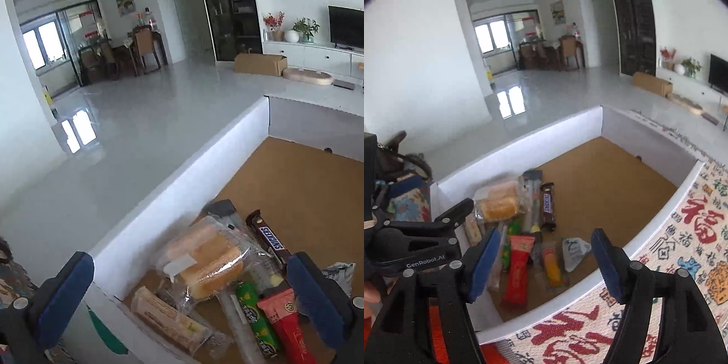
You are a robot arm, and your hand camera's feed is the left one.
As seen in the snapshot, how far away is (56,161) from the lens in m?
1.665

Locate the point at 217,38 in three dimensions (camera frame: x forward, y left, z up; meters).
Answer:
(2.857, -0.499, 2.107)

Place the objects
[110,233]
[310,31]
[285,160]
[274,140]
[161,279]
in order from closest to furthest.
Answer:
[110,233], [161,279], [285,160], [274,140], [310,31]

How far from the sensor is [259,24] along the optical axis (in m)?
2.327

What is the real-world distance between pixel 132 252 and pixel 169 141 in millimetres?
1489

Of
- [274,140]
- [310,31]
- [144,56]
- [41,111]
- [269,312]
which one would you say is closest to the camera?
[269,312]

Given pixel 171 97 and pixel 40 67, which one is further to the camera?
pixel 40 67

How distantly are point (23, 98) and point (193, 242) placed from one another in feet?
5.608

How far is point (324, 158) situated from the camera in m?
0.394

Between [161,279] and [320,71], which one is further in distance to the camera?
[320,71]

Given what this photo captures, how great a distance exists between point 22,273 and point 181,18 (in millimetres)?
4345

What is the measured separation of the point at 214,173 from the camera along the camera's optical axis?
0.353 metres

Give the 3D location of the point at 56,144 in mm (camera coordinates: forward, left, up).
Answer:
(1633, 1009, 306)

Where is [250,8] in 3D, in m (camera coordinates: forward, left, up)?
(2.226, -0.859, 2.245)

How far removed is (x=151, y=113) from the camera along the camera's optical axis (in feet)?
7.117

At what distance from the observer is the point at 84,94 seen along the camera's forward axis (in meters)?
3.640

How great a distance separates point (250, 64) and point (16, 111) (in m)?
2.525

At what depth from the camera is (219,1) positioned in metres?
2.427

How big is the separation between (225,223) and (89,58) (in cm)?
488.4

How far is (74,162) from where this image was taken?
1.783m

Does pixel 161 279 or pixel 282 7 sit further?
pixel 282 7

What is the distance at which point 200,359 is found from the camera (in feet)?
0.624

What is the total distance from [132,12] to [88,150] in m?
3.459
